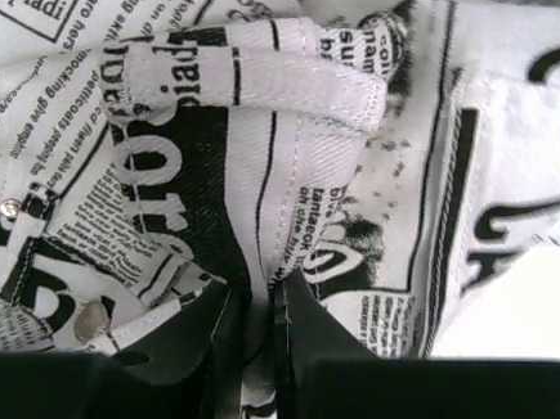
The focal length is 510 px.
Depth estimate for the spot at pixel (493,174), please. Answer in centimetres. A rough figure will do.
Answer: 17 centimetres.
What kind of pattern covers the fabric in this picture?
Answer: The fabric has a black and white newspaper-style print with lettering and blocks of text.
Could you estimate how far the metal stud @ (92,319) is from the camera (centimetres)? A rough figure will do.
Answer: 23 centimetres.
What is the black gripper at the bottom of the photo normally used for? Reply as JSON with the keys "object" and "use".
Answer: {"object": "black gripper", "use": "grasping and holding things"}
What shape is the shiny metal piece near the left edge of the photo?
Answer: It is small and round.
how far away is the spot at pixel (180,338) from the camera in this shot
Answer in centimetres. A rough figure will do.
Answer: 8 centimetres.
